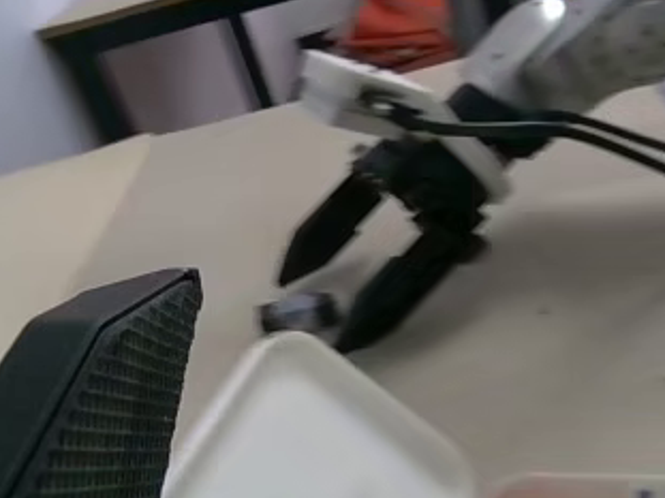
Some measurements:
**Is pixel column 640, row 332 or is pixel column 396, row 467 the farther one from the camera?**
Ranking pixel column 640, row 332 and pixel column 396, row 467 by depth, the farther comes out as pixel column 640, row 332.

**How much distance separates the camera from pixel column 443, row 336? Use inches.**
From where the picture was taken, pixel column 443, row 336 is about 15.8 inches away.

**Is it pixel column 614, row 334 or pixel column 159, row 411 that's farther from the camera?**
Of pixel column 614, row 334 and pixel column 159, row 411, the one farther from the camera is pixel column 614, row 334.

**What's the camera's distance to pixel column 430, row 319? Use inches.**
The camera sees pixel column 430, row 319 at a depth of 16.3 inches.

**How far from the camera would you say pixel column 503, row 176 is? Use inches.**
The camera sees pixel column 503, row 176 at a depth of 15.6 inches.

